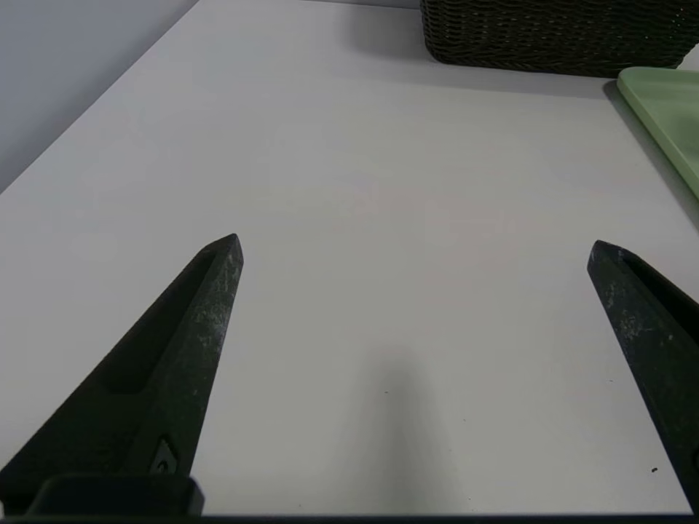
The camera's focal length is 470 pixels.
sensor-to-spot at (51, 379) distance: 20 cm
distance between the spot at (598, 354) and the spot at (289, 172): 21 cm
the spot at (598, 354) observed depth: 21 cm
the spot at (341, 439) / the spot at (51, 379) distance: 12 cm
further back: the spot at (387, 52) or the spot at (396, 362): The spot at (387, 52)
farther from camera (the spot at (341, 439) vs the spot at (289, 172)): The spot at (289, 172)
estimated depth of the spot at (261, 303): 23 cm
